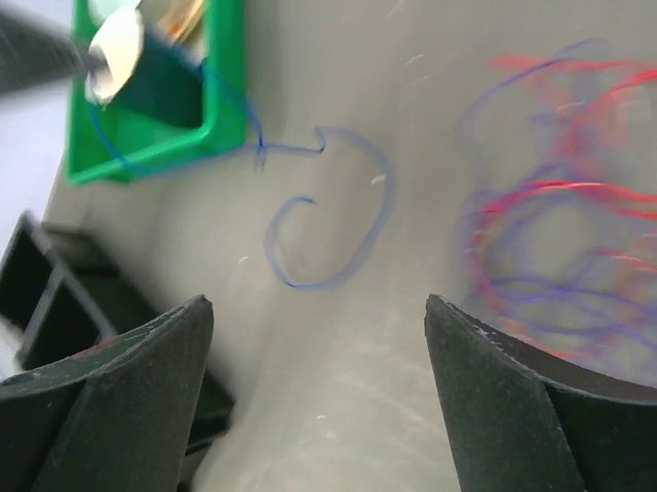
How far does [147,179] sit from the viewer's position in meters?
0.500

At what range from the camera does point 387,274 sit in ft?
1.088

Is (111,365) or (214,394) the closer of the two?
(111,365)

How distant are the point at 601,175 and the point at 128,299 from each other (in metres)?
0.461

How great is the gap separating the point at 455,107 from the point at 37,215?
647mm

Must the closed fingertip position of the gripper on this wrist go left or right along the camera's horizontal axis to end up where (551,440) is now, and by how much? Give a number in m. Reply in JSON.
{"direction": "right", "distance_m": 0.042}

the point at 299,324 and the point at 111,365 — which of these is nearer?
the point at 111,365

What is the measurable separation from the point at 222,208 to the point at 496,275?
11.09 inches

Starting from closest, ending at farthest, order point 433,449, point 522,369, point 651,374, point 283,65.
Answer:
1. point 522,369
2. point 651,374
3. point 433,449
4. point 283,65

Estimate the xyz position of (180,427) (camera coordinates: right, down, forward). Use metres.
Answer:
(-0.043, 0.052, 0.116)

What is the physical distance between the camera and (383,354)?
0.325 metres

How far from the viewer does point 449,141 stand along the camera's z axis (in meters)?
0.319

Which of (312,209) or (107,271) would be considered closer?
(312,209)

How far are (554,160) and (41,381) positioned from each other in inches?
12.16

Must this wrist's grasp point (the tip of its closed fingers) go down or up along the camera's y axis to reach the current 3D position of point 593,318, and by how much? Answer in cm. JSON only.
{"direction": "down", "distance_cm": 2.5}

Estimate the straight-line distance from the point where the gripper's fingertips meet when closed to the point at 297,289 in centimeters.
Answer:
22.6

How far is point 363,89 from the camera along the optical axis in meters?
0.362

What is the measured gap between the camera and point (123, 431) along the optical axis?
0.273ft

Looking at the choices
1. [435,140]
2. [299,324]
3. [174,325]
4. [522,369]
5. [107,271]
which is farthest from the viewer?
[107,271]

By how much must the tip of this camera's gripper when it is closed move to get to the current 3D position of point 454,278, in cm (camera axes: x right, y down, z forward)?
(9.9, 0.2, 15.6)

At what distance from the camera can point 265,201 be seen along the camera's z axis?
1.325ft

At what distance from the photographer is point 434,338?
0.453 ft

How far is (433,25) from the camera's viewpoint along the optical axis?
33.6cm

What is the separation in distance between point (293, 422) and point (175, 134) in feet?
1.153

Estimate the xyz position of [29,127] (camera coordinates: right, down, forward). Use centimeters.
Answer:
(-46.8, -19.1, 62.2)

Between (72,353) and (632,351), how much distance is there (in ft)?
1.838

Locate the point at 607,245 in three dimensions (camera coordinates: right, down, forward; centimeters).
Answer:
(18.2, -0.3, 25.9)
